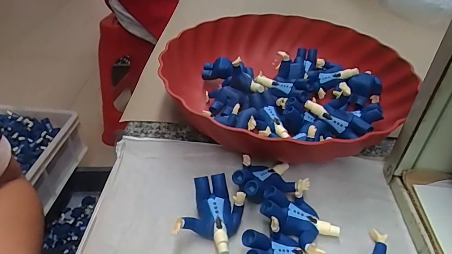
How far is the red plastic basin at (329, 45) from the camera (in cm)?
35.4
